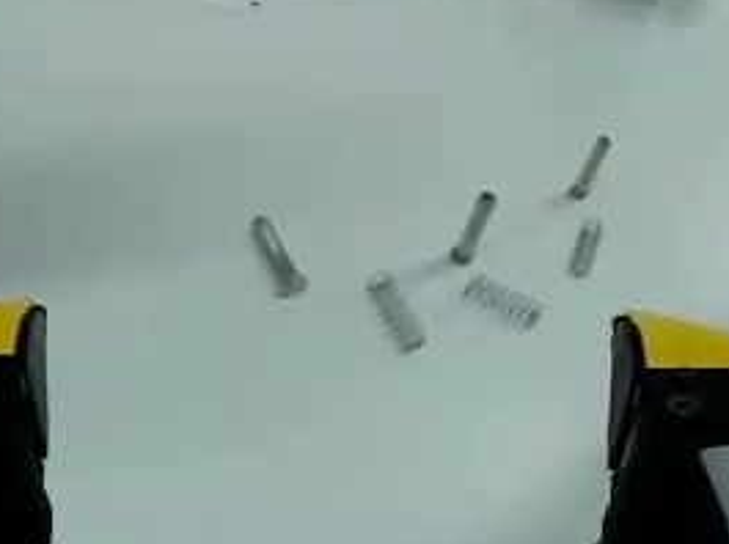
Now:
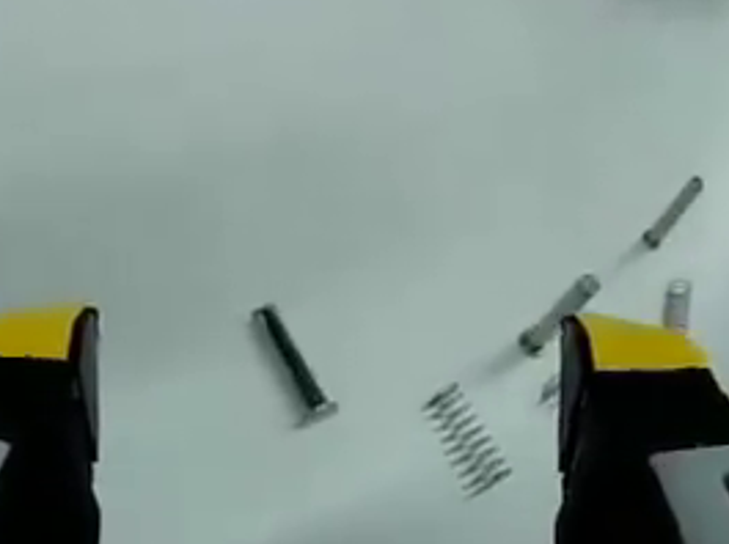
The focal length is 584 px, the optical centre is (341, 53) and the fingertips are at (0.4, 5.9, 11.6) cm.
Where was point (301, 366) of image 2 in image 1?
[281, 263]
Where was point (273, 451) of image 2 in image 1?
[260, 323]
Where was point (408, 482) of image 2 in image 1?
[358, 344]
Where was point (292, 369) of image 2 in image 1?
[275, 265]
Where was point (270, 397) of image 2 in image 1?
[260, 282]
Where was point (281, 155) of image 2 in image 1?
[281, 133]
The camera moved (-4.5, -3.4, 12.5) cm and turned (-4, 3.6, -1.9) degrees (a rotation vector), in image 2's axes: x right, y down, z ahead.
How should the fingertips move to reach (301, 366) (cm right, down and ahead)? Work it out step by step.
In image 1: (281, 263)
Lens distortion: too large to triangulate
Estimated depth ≈ 22.4 cm
Right of the camera ≈ -1.7 cm
Down from the camera ≈ 13.4 cm
Offset = (right, down, depth) - fingertips = (-1.7, 13.4, 22.4) - (0.4, 5.9, 11.6) = (-2.1, 7.5, 10.8) cm
Between the fingers? no
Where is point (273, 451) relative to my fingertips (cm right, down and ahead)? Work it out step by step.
In image 1: (260, 323)
Lens distortion: too large to triangulate
Estimated depth ≈ 19.6 cm
Right of the camera ≈ -2.8 cm
Down from the camera ≈ 16.2 cm
Offset = (right, down, depth) - fingertips = (-2.8, 16.2, 19.6) - (0.4, 5.9, 11.6) = (-3.2, 10.3, 8.0) cm
Between the fingers? no
